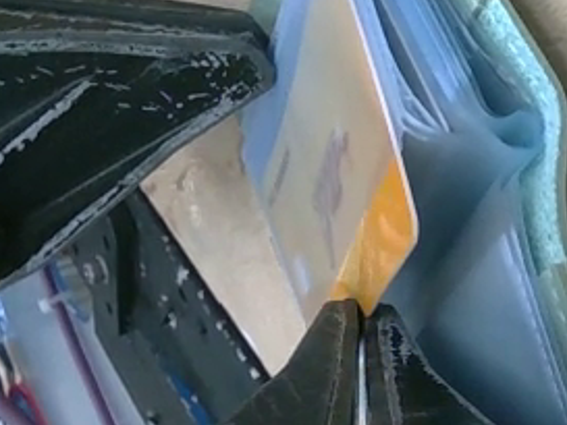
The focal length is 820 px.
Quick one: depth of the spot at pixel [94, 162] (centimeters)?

Roughly 18.1 centimeters from the viewpoint.

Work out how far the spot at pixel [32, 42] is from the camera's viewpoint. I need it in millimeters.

Approximately 160 millimeters.

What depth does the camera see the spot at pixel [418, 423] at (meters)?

Close to 0.086 meters.

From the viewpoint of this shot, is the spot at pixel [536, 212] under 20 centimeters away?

Yes.

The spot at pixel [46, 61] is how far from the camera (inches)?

Maybe 6.5 inches.

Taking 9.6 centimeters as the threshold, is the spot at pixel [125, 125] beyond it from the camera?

Yes.

